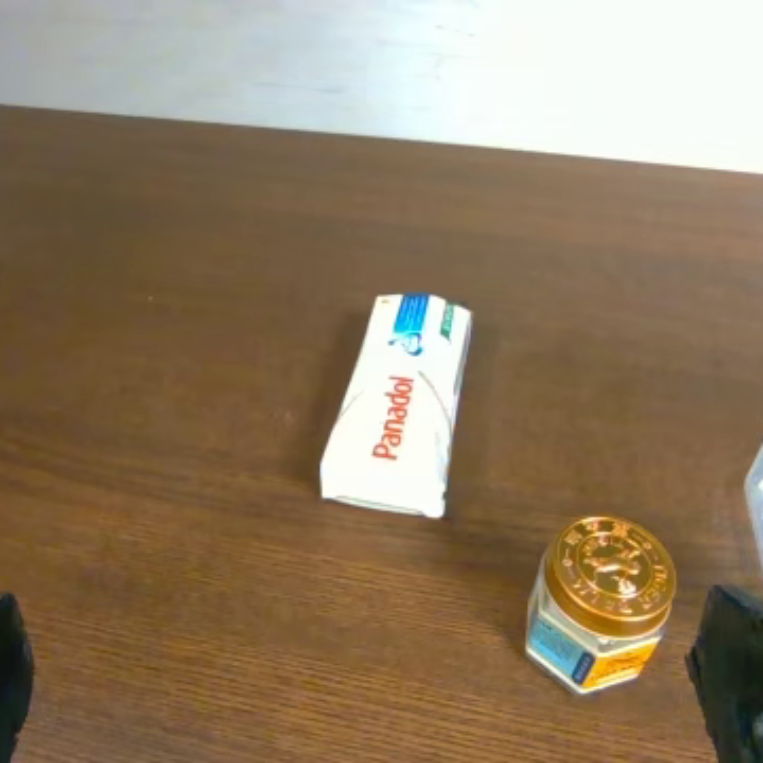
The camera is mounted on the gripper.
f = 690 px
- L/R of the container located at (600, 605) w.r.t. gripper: Right
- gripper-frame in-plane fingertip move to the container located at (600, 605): 7 centimetres to the right, 8 centimetres down
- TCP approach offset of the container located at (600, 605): 9 centimetres
